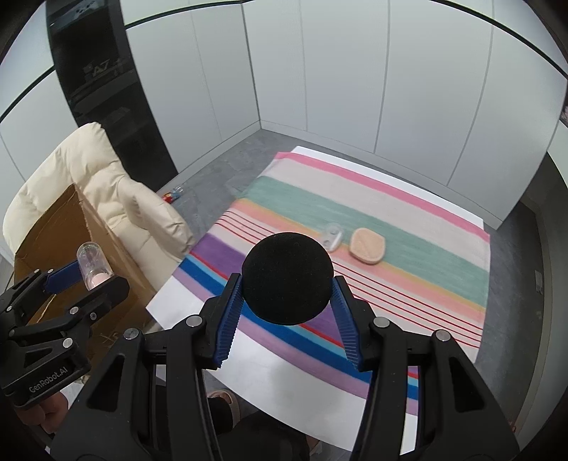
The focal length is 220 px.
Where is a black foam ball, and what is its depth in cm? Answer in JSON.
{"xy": [287, 271], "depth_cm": 11.3}
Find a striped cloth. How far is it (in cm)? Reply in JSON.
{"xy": [429, 284], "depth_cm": 30.8}
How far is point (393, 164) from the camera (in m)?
1.102
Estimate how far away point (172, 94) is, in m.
0.901
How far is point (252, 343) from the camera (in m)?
0.283
